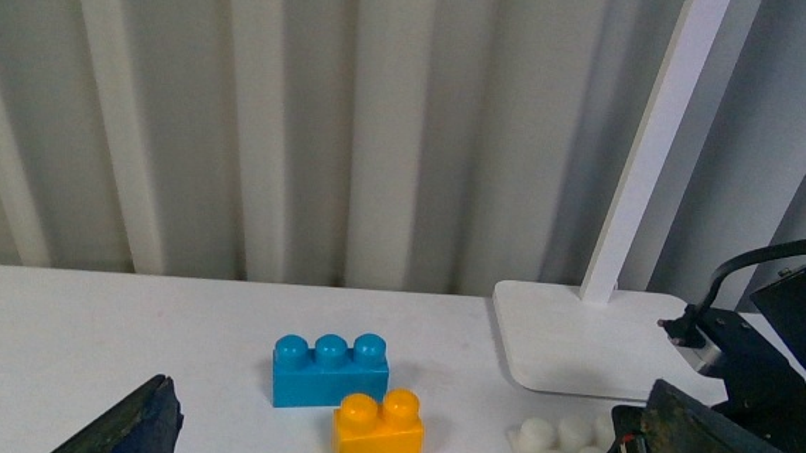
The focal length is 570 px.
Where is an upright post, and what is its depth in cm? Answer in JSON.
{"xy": [639, 156], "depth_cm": 51.1}
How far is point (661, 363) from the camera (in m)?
0.553
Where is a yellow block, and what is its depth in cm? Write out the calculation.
Location: (381, 429)
Opposite edges: (332, 436), (422, 424)
Size in pixels = sqrt((422 - 332)^2 + (436 - 424)^2) = 91 px
True size ≈ 6.8 cm
Distance from the camera = focal length * true size / size in pixels = 570 * 6.8 / 91 = 42.6 cm
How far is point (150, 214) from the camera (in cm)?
64.4
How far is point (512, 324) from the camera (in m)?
0.589
